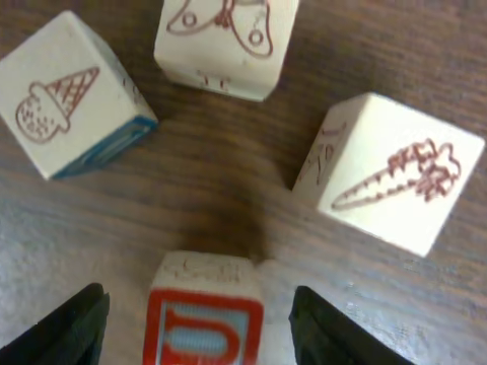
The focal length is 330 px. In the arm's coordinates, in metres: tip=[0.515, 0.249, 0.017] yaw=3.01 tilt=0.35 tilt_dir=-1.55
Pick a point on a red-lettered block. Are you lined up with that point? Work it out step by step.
Red-lettered block: pixel (204, 314)
Where the gripper would land: (196, 302)
Offset right in the image: about 0.003 m
Offset up in the image: about 0.001 m
Image right, in the arm's axes = (cos(yaw), sin(yaw)) = (cos(3.01), sin(3.01)) = (-0.991, 0.131)
Image up, in the arm's axes = (-sin(yaw), cos(yaw)) = (-0.131, -0.991)
Move = offset right * image right + offset up * image up = 0.003 * (-0.991, 0.131) + 0.001 * (-0.131, -0.991) = (-0.003, -0.001) m
Target = tip + move = (0.515, 0.249) + (-0.003, -0.001) = (0.512, 0.248) m
Length of the move = sqrt((-0.003)^2 + (-0.001)^2) = 0.003 m
Lined up (within 0.02 m)? 0.003 < 0.02, so yes
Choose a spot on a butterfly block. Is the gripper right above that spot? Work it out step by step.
Butterfly block: pixel (224, 37)
Where the gripper would land: (196, 302)
Offset right in the image: about 0.008 m
Offset up in the image: about 0.071 m
Image right, in the arm's axes = (cos(yaw), sin(yaw)) = (cos(3.01), sin(3.01)) = (-0.991, 0.131)
Image up, in the arm's axes = (-sin(yaw), cos(yaw)) = (-0.131, -0.991)
Move = offset right * image right + offset up * image up = 0.008 * (-0.991, 0.131) + 0.071 * (-0.131, -0.991) = (-0.017, -0.069) m
Target = tip + move = (0.515, 0.249) + (-0.017, -0.069) = (0.498, 0.180) m
Length of the move = sqrt((-0.017)^2 + (-0.069)^2) = 0.071 m
Lined up (within 0.02 m)? 0.071 >= 0.02, so no
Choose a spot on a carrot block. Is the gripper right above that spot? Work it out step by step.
Carrot block: pixel (393, 166)
Where the gripper would land: (196, 302)
Offset right in the image: about 0.048 m
Offset up in the image: about 0.040 m
Image right, in the arm's axes = (cos(yaw), sin(yaw)) = (cos(3.01), sin(3.01)) = (-0.991, 0.131)
Image up, in the arm's axes = (-sin(yaw), cos(yaw)) = (-0.131, -0.991)
Move = offset right * image right + offset up * image up = 0.048 * (-0.991, 0.131) + 0.040 * (-0.131, -0.991) = (-0.053, -0.033) m
Target = tip + move = (0.515, 0.249) + (-0.053, -0.033) = (0.462, 0.216) m
Length of the move = sqrt((-0.053)^2 + (-0.033)^2) = 0.062 m
Lined up (within 0.02 m)? 0.062 >= 0.02, so no
